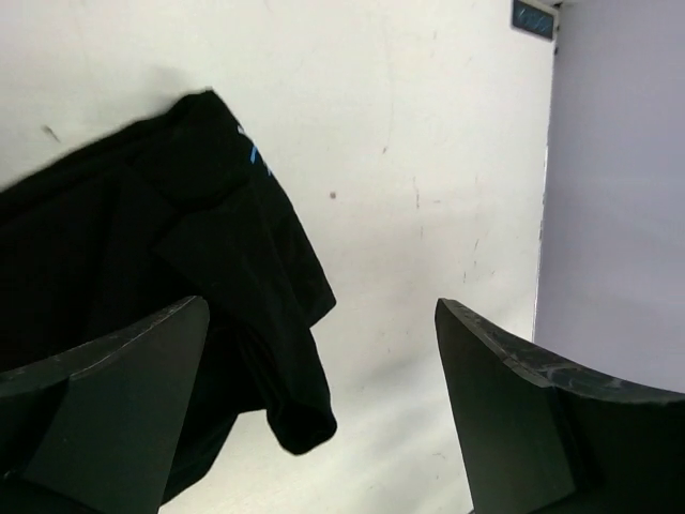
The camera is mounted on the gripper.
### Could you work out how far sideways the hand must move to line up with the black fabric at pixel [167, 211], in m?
left: 0.097m

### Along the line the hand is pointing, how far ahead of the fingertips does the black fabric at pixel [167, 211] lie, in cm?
10.3cm

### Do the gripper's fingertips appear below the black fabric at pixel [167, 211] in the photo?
yes

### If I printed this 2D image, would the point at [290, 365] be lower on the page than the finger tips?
yes

